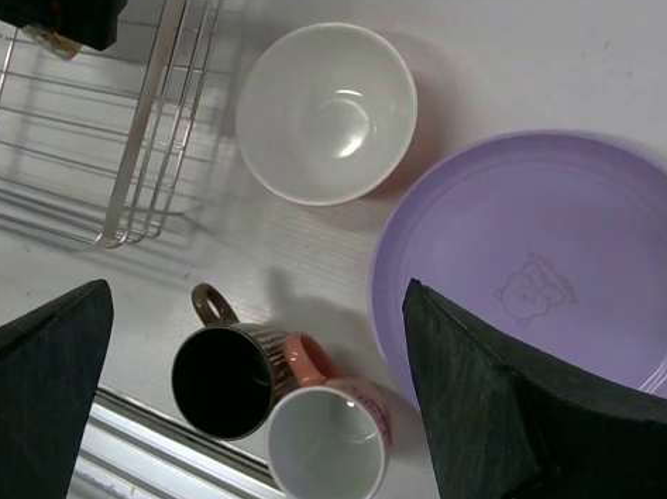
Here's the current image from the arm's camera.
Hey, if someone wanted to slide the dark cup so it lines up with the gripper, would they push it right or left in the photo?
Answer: right
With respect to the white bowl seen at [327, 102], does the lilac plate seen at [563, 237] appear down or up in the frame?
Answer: down
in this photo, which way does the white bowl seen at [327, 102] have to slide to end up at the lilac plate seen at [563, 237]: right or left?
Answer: right
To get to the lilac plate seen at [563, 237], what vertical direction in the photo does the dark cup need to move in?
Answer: up
